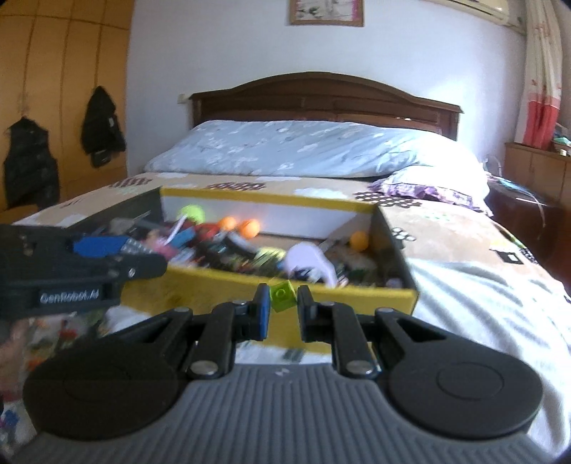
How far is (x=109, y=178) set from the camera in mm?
2241

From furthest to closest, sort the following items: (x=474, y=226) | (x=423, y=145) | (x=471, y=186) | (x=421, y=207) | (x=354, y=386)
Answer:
(x=423, y=145) → (x=471, y=186) → (x=421, y=207) → (x=474, y=226) → (x=354, y=386)

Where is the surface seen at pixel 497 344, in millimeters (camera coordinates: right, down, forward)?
(281, 154, 236)

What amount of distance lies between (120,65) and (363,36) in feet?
7.652

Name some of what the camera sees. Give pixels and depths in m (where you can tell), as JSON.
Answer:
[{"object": "yellow box", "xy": [357, 290], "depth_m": 0.235}, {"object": "green brick", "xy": [284, 295]}]

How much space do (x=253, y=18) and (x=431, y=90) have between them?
59.65 inches

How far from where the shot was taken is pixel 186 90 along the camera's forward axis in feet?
6.699

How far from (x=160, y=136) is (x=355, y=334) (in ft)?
8.693

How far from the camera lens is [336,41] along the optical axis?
1.612 meters

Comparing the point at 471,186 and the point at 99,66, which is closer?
the point at 471,186

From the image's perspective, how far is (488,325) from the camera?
27.3 centimetres

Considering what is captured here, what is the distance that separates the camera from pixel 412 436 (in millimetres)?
33

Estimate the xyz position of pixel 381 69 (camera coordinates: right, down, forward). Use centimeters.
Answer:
(72.2, -114.9, 160.8)

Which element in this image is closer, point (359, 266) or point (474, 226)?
point (359, 266)

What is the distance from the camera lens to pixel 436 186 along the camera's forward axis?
960mm

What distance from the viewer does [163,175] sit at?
1.337 metres

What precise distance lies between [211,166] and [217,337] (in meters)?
1.382

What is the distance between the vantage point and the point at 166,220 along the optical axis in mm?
621
